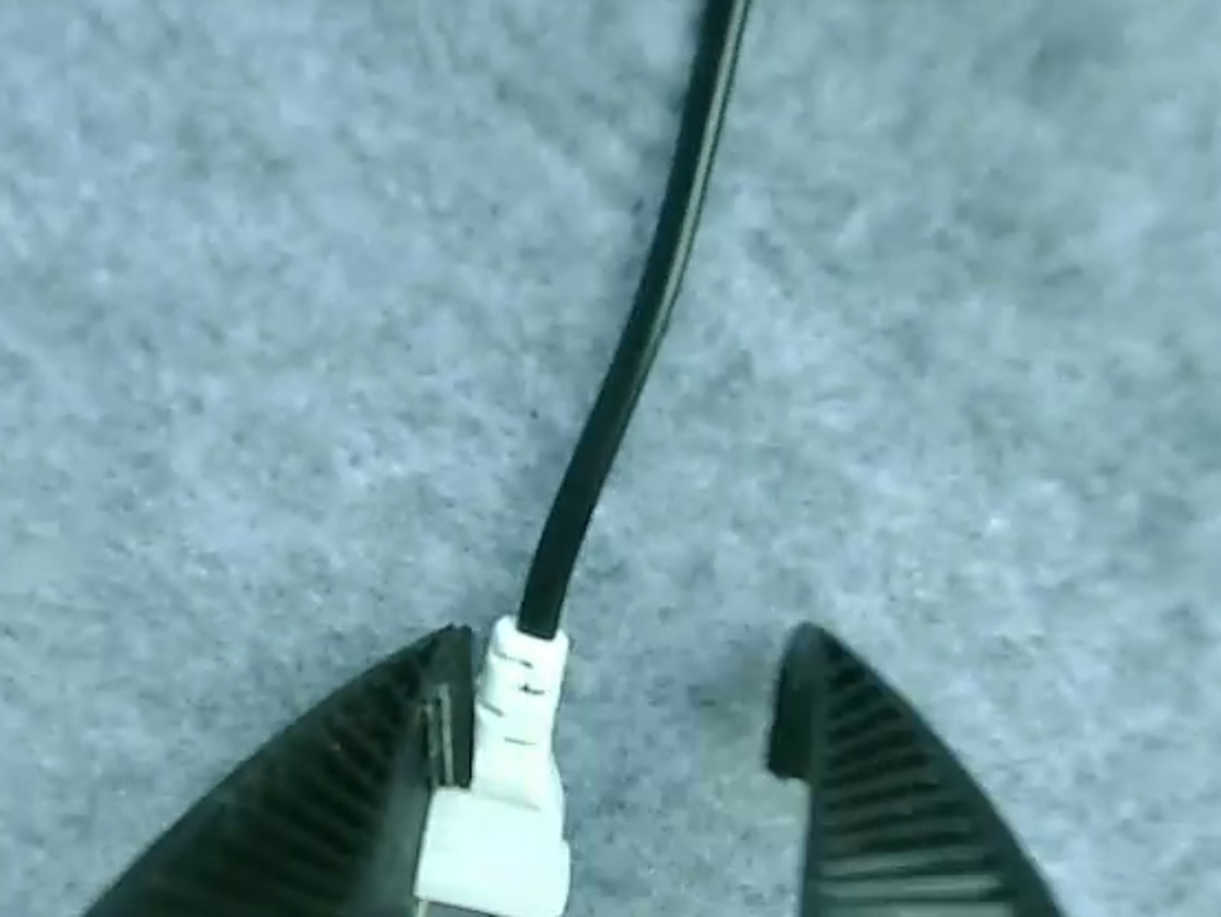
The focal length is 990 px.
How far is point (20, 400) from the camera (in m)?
0.125
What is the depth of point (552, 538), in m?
0.125
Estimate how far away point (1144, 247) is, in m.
0.113
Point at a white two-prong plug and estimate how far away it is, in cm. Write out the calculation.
Location: (492, 799)
Edge pixels: (487, 914), (533, 638)
Size in the image = sqrt((533 - 487)**2 + (914 - 638)**2) = 280 px
True size ~ 3.6 cm
Depth = focal length * true size / size in the image = 990 * 3.6 / 280 = 12.7 cm
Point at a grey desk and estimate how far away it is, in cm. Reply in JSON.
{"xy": [84, 278], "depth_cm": 12.0}
